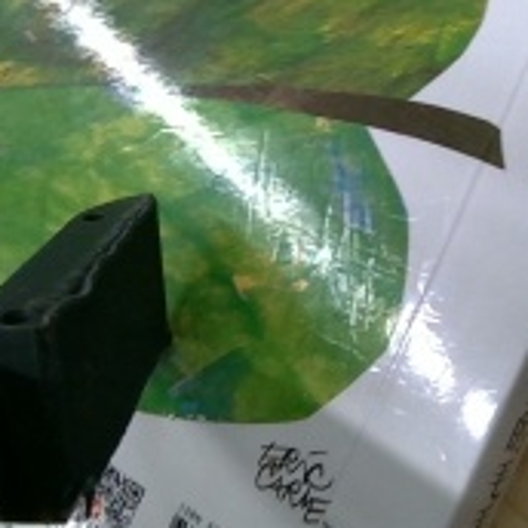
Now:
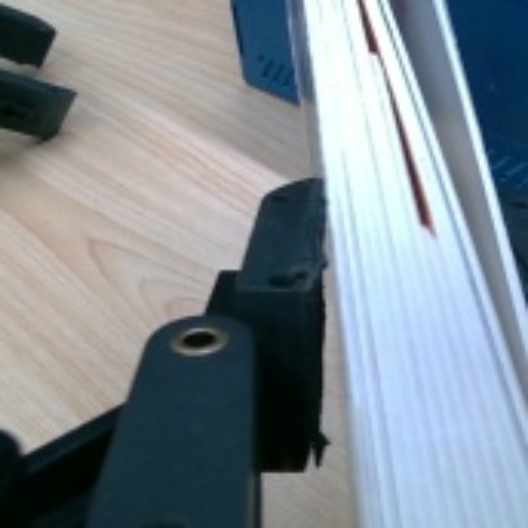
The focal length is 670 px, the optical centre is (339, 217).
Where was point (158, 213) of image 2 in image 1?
hidden
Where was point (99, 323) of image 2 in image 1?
hidden
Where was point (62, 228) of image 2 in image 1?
hidden
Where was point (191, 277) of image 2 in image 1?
hidden
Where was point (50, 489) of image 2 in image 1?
on the gripper
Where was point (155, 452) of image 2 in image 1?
on the gripper
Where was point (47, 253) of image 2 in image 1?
out of view
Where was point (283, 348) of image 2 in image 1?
on the gripper
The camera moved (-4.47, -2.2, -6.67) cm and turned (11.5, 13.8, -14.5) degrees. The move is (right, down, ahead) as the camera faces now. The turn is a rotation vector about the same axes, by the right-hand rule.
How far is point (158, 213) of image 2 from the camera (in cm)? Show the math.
In image 1: hidden, so can't triangulate
Depth ≈ 25.7 cm
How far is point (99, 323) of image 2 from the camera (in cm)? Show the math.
In image 1: hidden, so can't triangulate
Depth ≈ 22.3 cm
